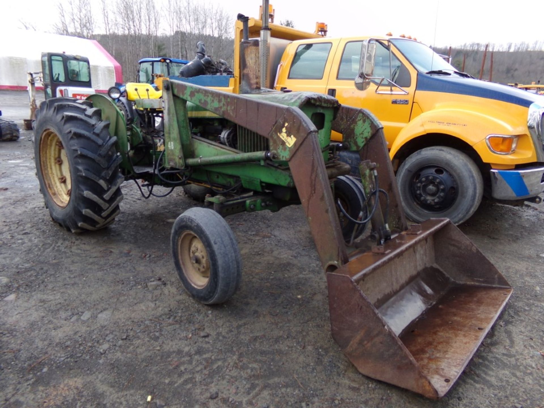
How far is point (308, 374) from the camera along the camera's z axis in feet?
7.59

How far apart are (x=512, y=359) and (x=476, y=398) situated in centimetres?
53

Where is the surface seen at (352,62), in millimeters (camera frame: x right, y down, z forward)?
(1080, -1906, 5316)

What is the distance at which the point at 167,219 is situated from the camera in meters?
4.85

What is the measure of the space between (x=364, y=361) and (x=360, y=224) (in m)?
1.27

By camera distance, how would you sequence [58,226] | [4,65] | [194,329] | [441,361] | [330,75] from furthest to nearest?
[4,65]
[330,75]
[58,226]
[194,329]
[441,361]

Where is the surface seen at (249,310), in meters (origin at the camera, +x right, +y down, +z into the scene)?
(-0.17, 0.80, 2.98)

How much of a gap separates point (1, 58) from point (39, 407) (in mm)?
28303

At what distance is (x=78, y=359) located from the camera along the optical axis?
2395 mm

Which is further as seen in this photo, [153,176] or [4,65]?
[4,65]

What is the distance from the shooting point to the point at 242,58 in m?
4.55

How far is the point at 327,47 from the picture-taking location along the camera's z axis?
5.55 metres

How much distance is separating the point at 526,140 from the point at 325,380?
359cm

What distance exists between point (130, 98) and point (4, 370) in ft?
11.6

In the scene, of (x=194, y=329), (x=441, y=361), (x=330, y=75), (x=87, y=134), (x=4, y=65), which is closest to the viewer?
(x=441, y=361)

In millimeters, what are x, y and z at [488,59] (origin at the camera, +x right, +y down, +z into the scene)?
(18180, -12100, 33031)

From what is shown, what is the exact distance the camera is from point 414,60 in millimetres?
5012

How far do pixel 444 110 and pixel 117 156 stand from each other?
3633 mm

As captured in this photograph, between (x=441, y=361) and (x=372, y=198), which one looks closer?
(x=441, y=361)

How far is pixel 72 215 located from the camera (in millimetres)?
3930

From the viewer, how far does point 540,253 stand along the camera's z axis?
4.28 metres

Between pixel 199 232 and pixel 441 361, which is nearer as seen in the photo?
pixel 441 361

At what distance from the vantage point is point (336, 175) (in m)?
3.29
